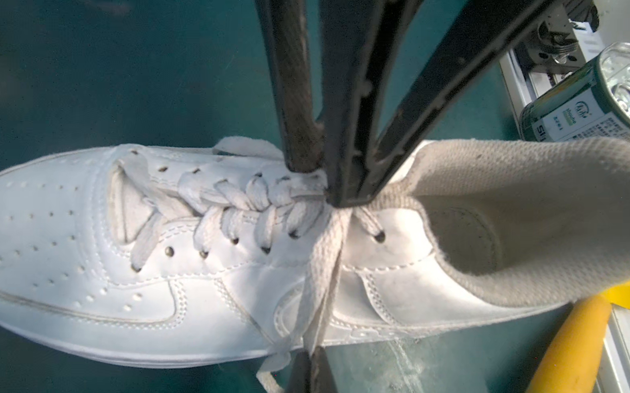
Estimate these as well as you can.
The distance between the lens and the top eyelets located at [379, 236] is 0.082 meters.
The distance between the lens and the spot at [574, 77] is 0.210 meters.
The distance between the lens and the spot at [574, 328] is 0.180 meters.
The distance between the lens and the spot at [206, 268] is 0.099 meters.
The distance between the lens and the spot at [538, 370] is 0.167 meters.
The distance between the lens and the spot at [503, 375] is 0.176 meters.
